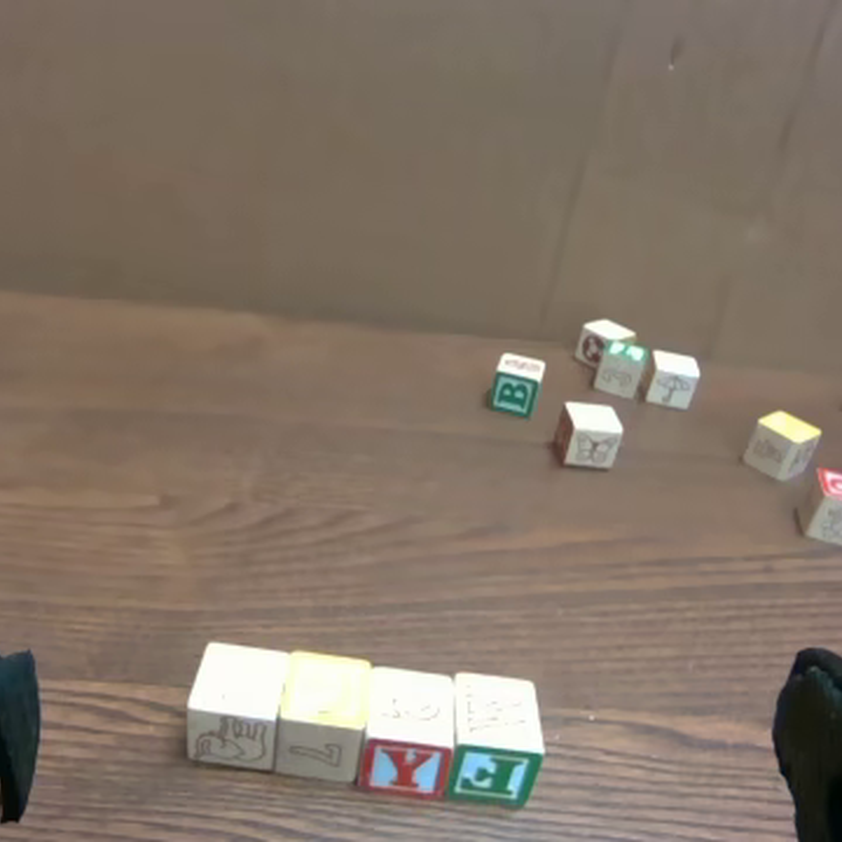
Question: Is the pale cube at (x=782, y=443) more than 0.08 m in width? True or false?
Answer: false

Question: If I'm looking through this camera, how far away is the pale cube at (x=782, y=443) in m? Leave out the unit.
Answer: 0.474

